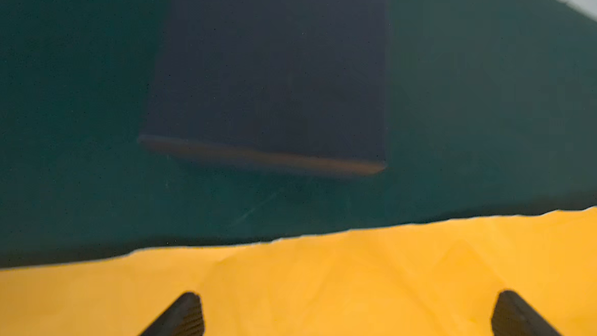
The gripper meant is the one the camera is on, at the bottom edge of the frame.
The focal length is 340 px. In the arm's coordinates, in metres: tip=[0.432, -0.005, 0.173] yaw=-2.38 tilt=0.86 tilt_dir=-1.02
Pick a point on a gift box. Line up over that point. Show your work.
Gift box: pixel (270, 47)
Where the gripper would land: (293, 286)
Error right in the picture ≈ -0.029 m
Error up in the picture ≈ 0.124 m
Picture right, in the arm's axes = (cos(yaw), sin(yaw)) = (cos(-2.38), sin(-2.38)) = (-0.724, -0.690)
Picture up, in the arm's axes = (-sin(yaw), cos(yaw)) = (0.690, -0.724)
Move = error right × picture right + error up × picture up = -0.029 × (-0.724, -0.690) + 0.124 × (0.690, -0.724) = (0.107, -0.070) m
New position = tip + move = (0.432, -0.005) + (0.107, -0.070) = (0.539, -0.075) m
Distance to move = √(0.107² + (-0.070)²) = 0.128 m
Lined up already (within 0.02 m)? 0.128 ≥ 0.02, so no
